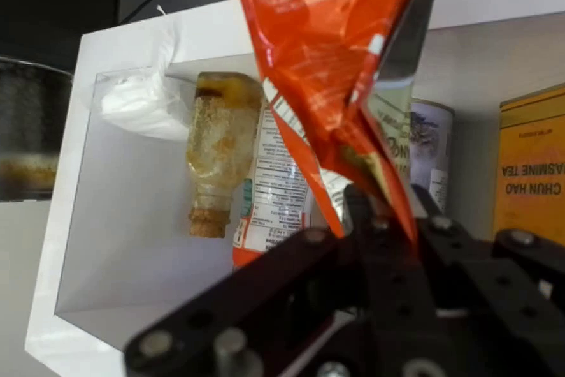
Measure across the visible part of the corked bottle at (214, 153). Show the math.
Physical span ~ 4.8 cm
Edges: (186, 150), (252, 159)
Span in the image = sqrt((252 - 186)**2 + (159 - 150)**2) = 67 px
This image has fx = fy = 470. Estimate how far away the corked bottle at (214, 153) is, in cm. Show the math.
Depth = focal length * physical span / span in the image = 470 * 4.8 / 67 = 33.7 cm
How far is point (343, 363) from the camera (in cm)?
8.4
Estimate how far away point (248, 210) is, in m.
0.35
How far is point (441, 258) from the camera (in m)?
0.12
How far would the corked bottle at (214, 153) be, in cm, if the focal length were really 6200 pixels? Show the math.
Depth = focal length * physical span / span in the image = 6200 * 4.8 / 67 = 444.2 cm
